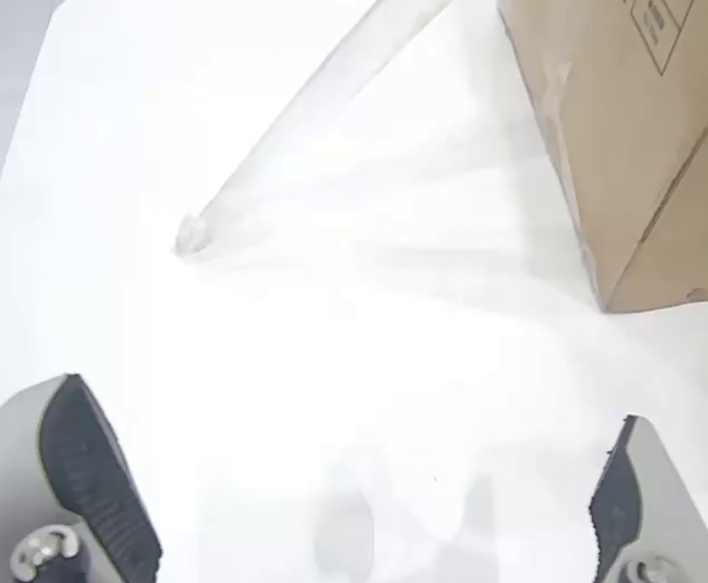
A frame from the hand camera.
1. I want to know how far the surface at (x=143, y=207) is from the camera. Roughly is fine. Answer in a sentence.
The camera is separated from the surface at (x=143, y=207) by 330 mm.
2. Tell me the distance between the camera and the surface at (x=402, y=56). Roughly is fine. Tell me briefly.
The depth at the surface at (x=402, y=56) is 369 mm.
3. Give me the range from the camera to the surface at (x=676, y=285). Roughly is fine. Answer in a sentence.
The camera is separated from the surface at (x=676, y=285) by 233 mm.
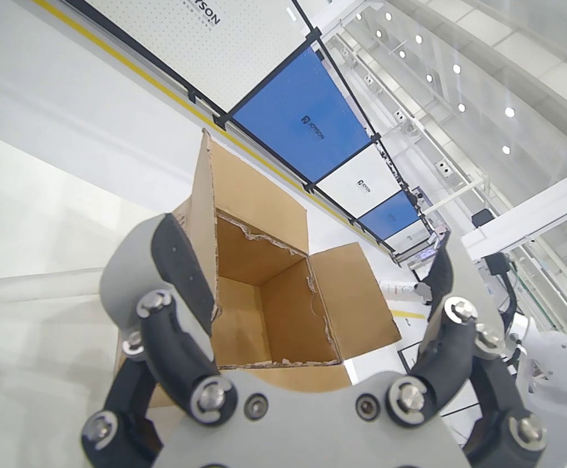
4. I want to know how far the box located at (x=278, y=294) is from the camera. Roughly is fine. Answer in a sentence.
The camera is separated from the box located at (x=278, y=294) by 623 mm.
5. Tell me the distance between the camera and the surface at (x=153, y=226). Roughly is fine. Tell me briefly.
The depth at the surface at (x=153, y=226) is 99 mm.
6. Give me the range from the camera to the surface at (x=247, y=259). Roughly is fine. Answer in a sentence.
The camera is separated from the surface at (x=247, y=259) by 556 mm.
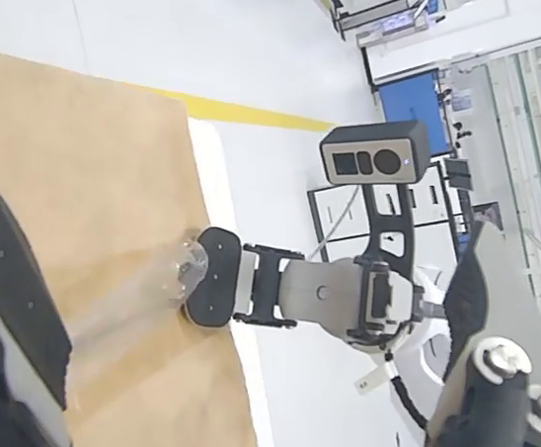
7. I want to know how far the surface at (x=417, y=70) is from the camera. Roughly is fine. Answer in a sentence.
The camera is separated from the surface at (x=417, y=70) by 5858 mm.
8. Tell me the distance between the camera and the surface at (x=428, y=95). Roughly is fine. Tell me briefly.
The depth at the surface at (x=428, y=95) is 6017 mm.
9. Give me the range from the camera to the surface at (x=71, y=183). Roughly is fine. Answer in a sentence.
The camera is separated from the surface at (x=71, y=183) by 202 mm.
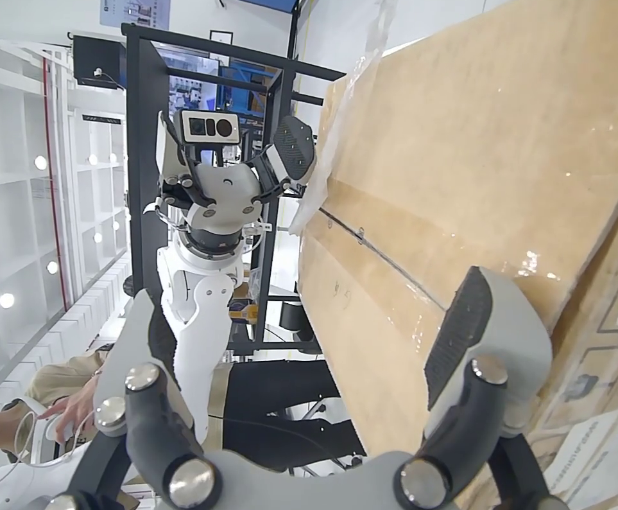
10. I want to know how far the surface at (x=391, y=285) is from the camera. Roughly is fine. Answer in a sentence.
The camera is separated from the surface at (x=391, y=285) by 171 mm.
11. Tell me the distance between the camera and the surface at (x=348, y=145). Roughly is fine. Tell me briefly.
The depth at the surface at (x=348, y=145) is 248 mm.
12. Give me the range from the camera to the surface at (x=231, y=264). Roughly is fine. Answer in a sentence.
The camera is separated from the surface at (x=231, y=264) by 370 mm.
